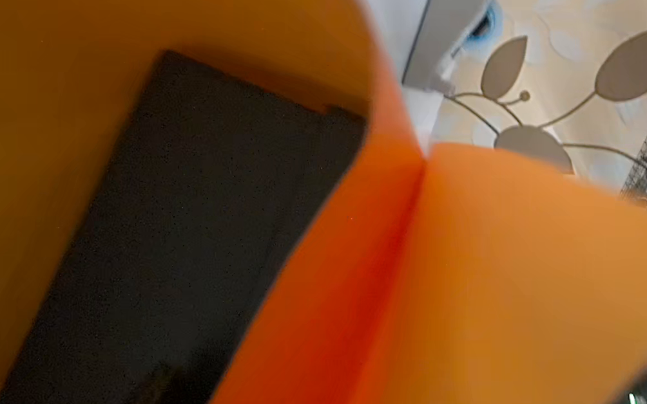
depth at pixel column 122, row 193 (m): 0.116
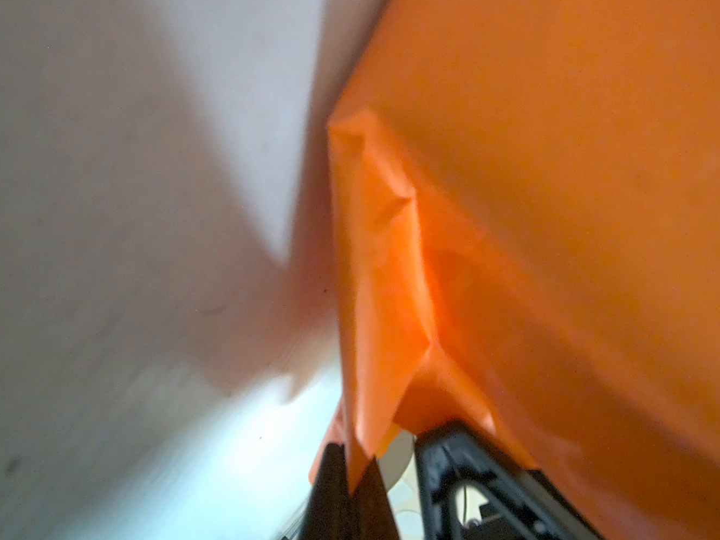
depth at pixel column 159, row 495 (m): 0.083
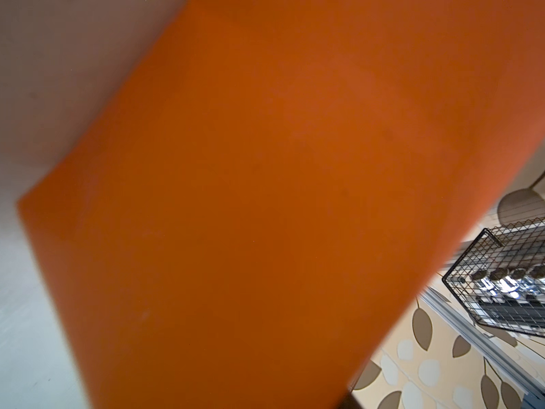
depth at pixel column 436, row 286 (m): 0.749
